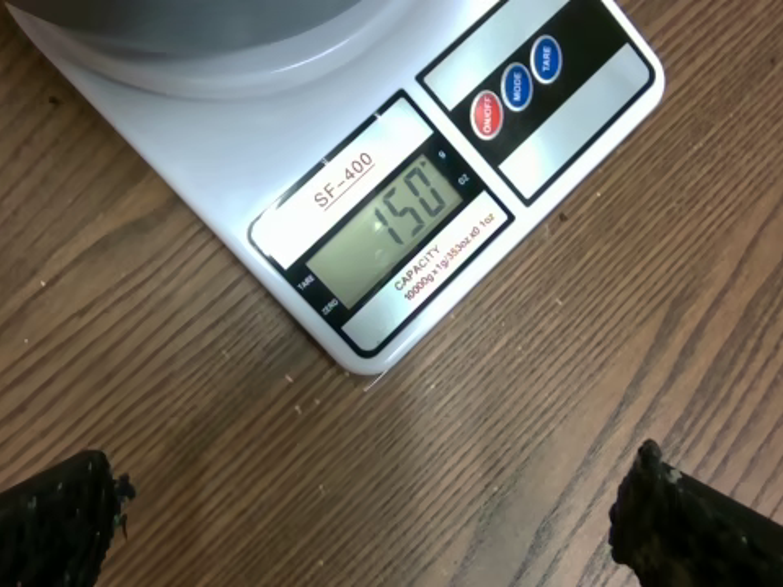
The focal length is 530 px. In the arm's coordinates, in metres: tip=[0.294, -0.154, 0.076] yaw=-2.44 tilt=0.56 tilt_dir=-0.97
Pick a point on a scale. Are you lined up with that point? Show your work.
Scale: pixel (372, 145)
Going straight down, the gripper lands at: (359, 419)
Gap right in the image ≈ 0.003 m
Gap up in the image ≈ 0.087 m
Image right, in the arm's axes = (cos(yaw), sin(yaw)) = (cos(-2.44), sin(-2.44)) = (-0.764, -0.645)
Image up, in the arm's axes = (-sin(yaw), cos(yaw)) = (0.645, -0.764)
Move = gap right × image right + gap up × image up = 0.003 × (-0.764, -0.645) + 0.087 × (0.645, -0.764) = (0.054, -0.068) m
New position = tip + move = (0.294, -0.154) + (0.054, -0.068) = (0.348, -0.222) m
Distance to move = √(0.054² + (-0.068)²) = 0.087 m
Lined up (within 0.02 m)? 0.087 ≥ 0.02, so no
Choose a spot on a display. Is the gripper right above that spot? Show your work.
Display: pixel (413, 204)
Going straight down, the gripper lands at: (359, 419)
Gap right in the image ≈ 0.015 m
Gap up in the image ≈ 0.069 m
Image right, in the arm's axes = (cos(yaw), sin(yaw)) = (cos(-2.44), sin(-2.44)) = (-0.764, -0.645)
Image up, in the arm's axes = (-sin(yaw), cos(yaw)) = (0.645, -0.764)
Move = gap right × image right + gap up × image up = 0.015 × (-0.764, -0.645) + 0.069 × (0.645, -0.764) = (0.033, -0.062) m
New position = tip + move = (0.294, -0.154) + (0.033, -0.062) = (0.327, -0.216) m
Distance to move = √(0.033² + (-0.062)²) = 0.070 m
Lined up (within 0.02 m)? 0.070 ≥ 0.02, so no
